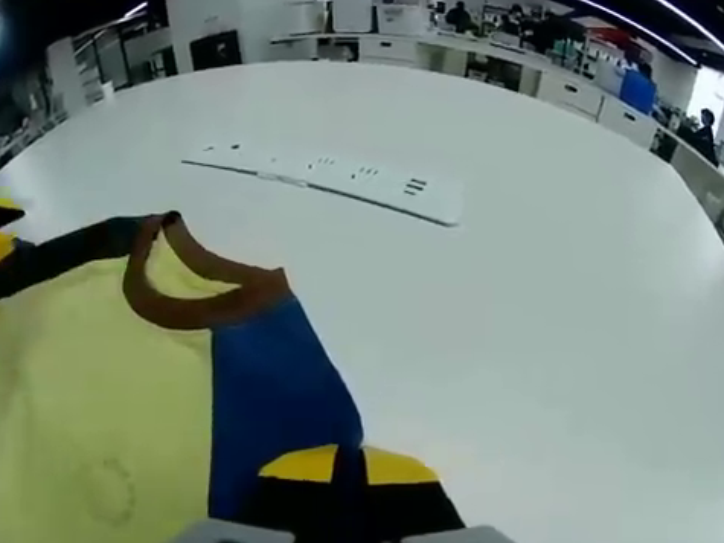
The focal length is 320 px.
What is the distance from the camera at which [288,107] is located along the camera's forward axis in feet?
1.406

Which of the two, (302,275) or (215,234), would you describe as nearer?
(302,275)

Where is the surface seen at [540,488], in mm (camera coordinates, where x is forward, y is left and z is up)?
(102, -82, -94)

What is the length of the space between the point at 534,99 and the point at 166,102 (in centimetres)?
83.0

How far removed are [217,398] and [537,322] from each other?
175mm

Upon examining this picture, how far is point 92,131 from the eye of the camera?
0.527 m

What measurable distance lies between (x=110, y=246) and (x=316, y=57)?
2754 mm

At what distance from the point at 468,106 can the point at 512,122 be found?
0.266 feet

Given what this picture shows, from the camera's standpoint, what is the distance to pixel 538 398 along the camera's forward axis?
0.439ft

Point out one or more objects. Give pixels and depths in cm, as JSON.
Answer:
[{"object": "blue sleeve", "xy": [276, 395], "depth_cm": 12.2}]

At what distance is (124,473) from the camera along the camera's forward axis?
0.094 metres

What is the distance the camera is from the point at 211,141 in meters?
0.348

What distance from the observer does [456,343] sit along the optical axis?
15.6 cm

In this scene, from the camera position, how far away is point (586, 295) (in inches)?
7.19

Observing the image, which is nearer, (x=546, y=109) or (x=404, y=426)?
(x=404, y=426)

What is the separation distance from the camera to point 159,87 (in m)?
0.775

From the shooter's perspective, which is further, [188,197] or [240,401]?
[188,197]

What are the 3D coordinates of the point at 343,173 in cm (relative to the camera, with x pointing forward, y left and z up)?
(27.5, 1.5, 8.7)
